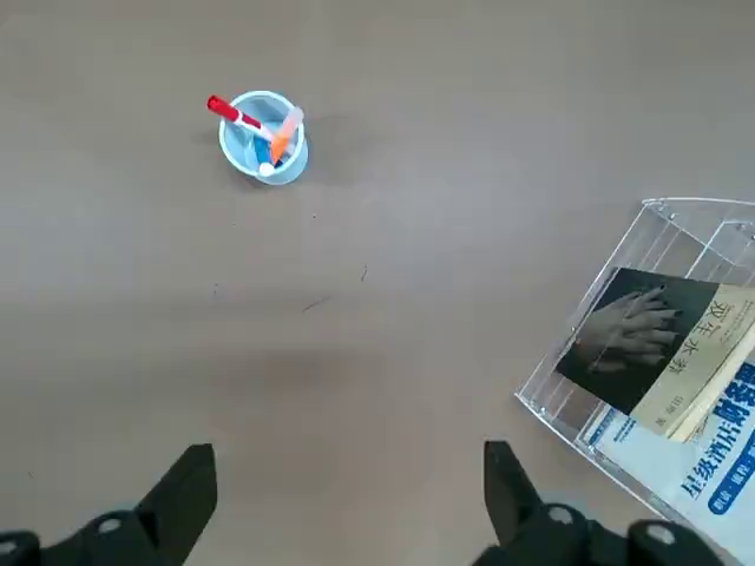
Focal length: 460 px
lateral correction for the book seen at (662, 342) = right
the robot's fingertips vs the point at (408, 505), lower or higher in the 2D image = higher
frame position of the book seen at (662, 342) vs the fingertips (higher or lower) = higher
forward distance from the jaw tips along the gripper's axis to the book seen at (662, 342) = 321 mm
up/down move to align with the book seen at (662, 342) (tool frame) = down 43 mm
